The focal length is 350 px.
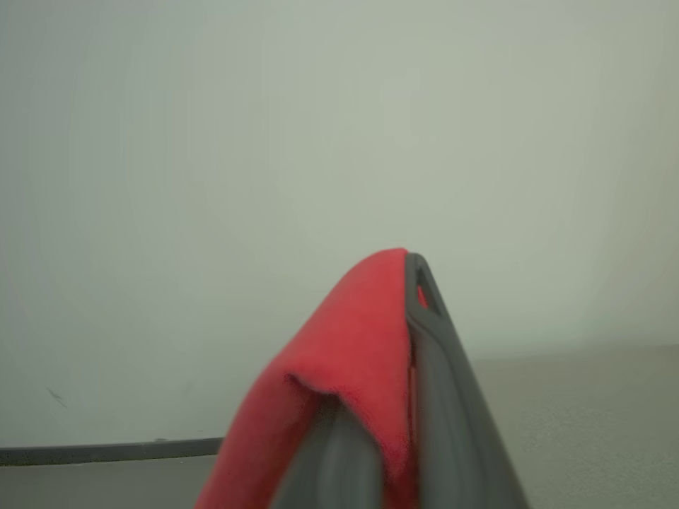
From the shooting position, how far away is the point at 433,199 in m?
0.759

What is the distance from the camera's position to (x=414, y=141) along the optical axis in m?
0.723

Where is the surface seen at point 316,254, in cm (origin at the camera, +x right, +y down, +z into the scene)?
(-5.0, -0.1, 79.5)

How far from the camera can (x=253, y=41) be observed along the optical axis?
0.676 metres

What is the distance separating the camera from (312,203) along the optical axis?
76.3cm

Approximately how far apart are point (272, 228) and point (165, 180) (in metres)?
0.221

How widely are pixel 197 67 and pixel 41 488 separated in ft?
3.206

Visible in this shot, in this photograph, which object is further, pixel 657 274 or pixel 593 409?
pixel 657 274

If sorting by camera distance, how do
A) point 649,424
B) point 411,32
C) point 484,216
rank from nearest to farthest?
point 649,424, point 411,32, point 484,216

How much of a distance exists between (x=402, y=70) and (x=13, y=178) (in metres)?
0.769

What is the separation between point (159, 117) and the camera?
0.704 metres

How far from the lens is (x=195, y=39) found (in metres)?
0.670

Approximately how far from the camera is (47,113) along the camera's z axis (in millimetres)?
692

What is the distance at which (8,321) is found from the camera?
0.786 m

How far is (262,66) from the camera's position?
2.253ft

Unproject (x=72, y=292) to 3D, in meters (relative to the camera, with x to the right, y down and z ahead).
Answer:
(-0.558, 0.081, 0.784)

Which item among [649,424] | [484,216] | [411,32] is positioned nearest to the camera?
[649,424]

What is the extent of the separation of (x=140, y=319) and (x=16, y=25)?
56.6 cm

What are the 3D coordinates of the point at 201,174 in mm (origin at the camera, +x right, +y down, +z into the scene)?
(-269, -156, 738)

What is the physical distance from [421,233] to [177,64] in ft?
1.850

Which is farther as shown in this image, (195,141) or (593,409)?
(195,141)

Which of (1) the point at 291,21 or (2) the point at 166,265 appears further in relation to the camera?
(2) the point at 166,265

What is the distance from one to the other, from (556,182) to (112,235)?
3.131 ft
